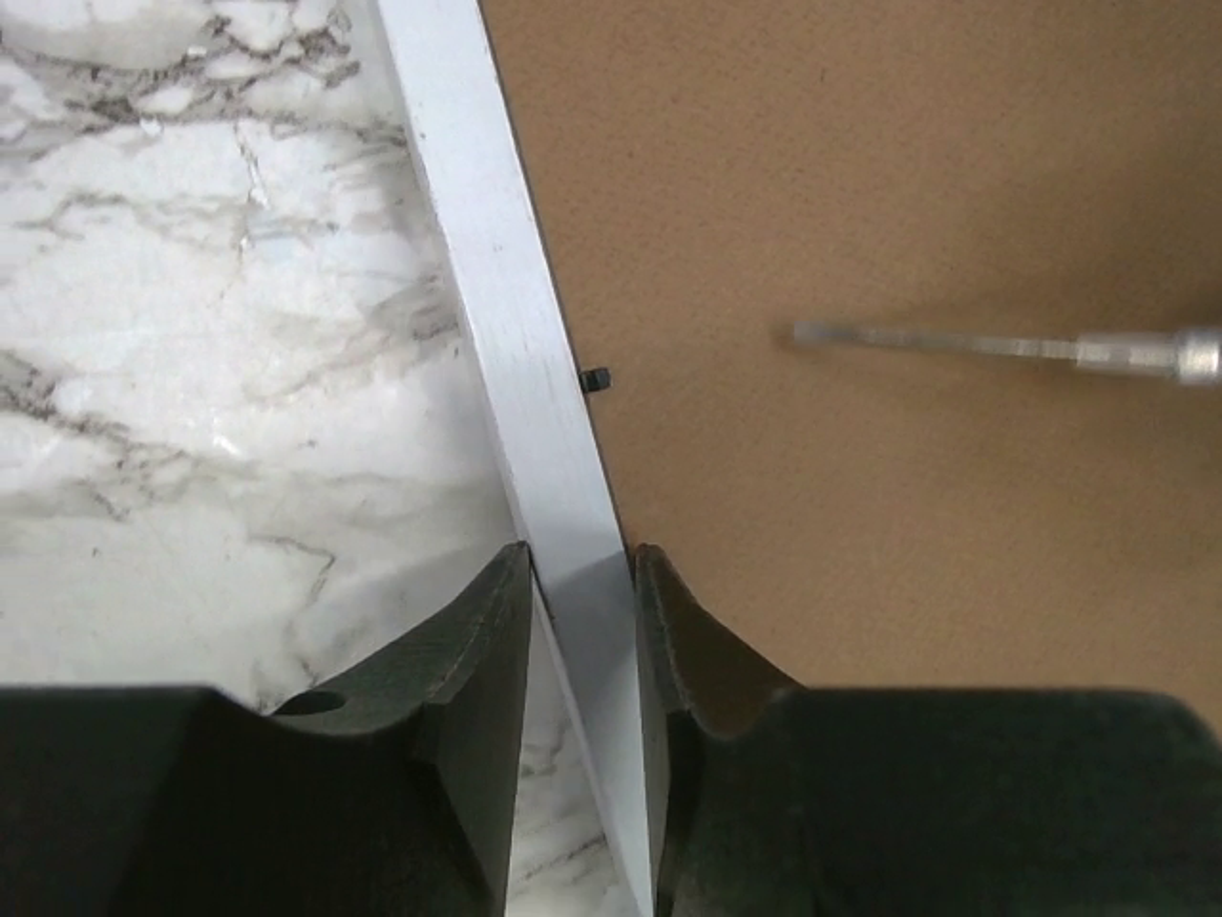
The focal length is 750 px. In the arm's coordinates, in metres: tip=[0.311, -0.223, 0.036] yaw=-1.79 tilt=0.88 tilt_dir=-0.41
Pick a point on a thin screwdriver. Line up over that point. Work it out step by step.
Thin screwdriver: at (1186, 354)
Going straight down, the gripper lands at: (582, 561)
Gap right in the image ≈ 0.098 m
Gap up in the image ≈ 0.039 m
Image right, in the arm's axes = (cos(yaw), sin(yaw)) = (cos(-1.79), sin(-1.79)) = (-0.217, -0.976)
Image up, in the arm's axes = (-sin(yaw), cos(yaw)) = (0.976, -0.217)
Move = gap right × image right + gap up × image up = 0.098 × (-0.217, -0.976) + 0.039 × (0.976, -0.217) = (0.017, -0.104) m
Goal = tip + move = (0.311, -0.223) + (0.017, -0.104) = (0.328, -0.327) m
Distance to move = √(0.017² + (-0.104)²) = 0.105 m
Lined up already (within 0.02 m)? 0.105 ≥ 0.02, so no
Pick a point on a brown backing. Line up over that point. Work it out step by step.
Brown backing: at (999, 167)
Going straight down, the gripper lands at: (582, 561)
Gap right in the image ≈ 0.097 m
Gap up in the image ≈ 0.087 m
Image right, in the arm's axes = (cos(yaw), sin(yaw)) = (cos(-1.79), sin(-1.79)) = (-0.217, -0.976)
Image up, in the arm's axes = (-sin(yaw), cos(yaw)) = (0.976, -0.217)
Move = gap right × image right + gap up × image up = 0.097 × (-0.217, -0.976) + 0.087 × (0.976, -0.217) = (0.064, -0.114) m
Goal = tip + move = (0.311, -0.223) + (0.064, -0.114) = (0.375, -0.337) m
Distance to move = √(0.064² + (-0.114)²) = 0.131 m
Lined up already (within 0.02 m)? 0.131 ≥ 0.02, so no
